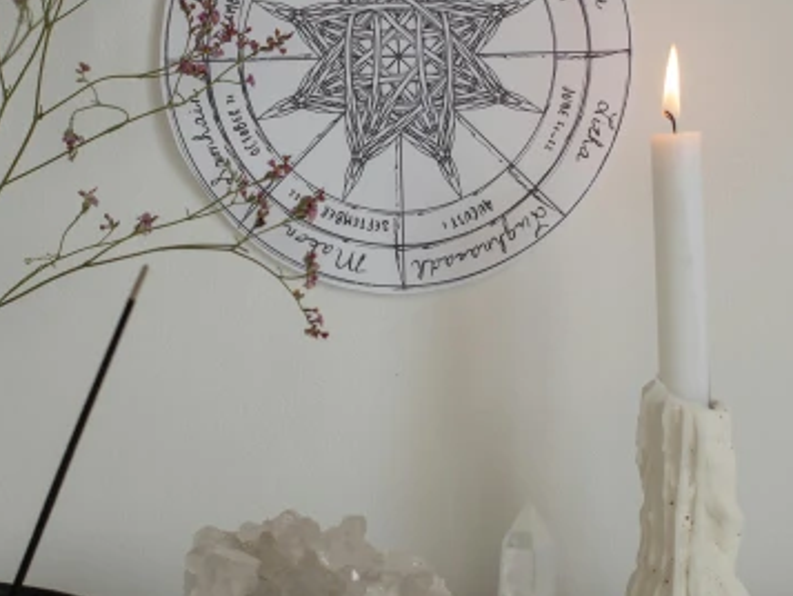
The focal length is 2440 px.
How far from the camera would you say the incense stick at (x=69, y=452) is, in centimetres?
104.1 cm
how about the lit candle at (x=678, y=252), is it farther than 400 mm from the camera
Yes
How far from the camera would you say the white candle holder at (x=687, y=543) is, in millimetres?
1086 mm
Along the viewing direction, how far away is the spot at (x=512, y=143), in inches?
47.2 in
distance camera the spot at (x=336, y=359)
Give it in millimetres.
1208 mm
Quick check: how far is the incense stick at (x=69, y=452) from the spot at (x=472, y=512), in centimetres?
25.1 cm
